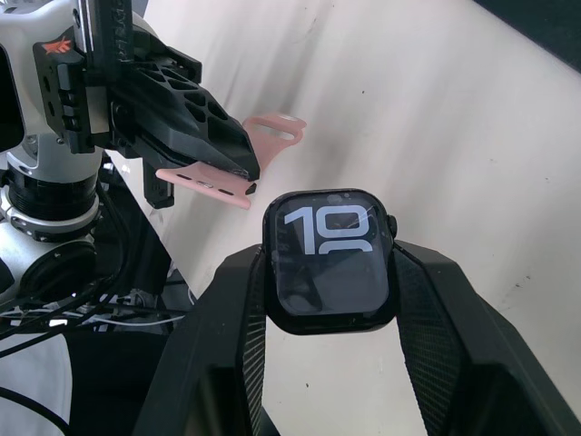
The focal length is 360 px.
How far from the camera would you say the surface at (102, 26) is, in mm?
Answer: 134 mm.
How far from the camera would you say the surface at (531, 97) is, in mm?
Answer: 135 mm.
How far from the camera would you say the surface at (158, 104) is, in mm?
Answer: 136 mm.
